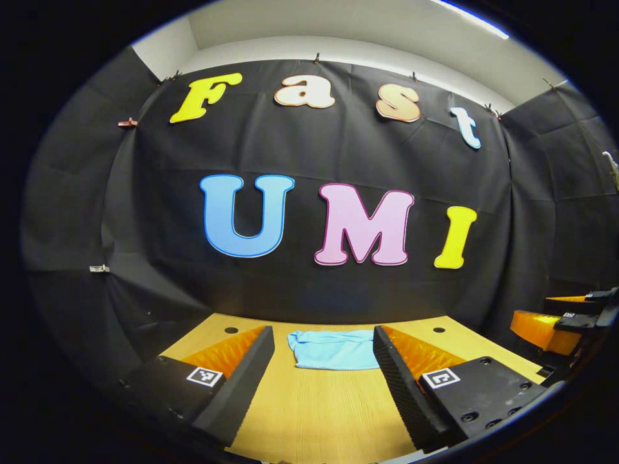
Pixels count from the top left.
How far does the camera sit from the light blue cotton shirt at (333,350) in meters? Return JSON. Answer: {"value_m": 0.587}
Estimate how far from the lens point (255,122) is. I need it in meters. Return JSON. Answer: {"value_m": 0.657}
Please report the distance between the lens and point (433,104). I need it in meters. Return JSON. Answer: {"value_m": 0.638}
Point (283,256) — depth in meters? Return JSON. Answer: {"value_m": 0.698}
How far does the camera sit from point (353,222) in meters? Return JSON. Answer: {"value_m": 0.692}
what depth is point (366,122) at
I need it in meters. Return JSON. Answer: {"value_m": 0.671}
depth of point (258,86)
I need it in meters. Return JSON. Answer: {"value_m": 0.641}
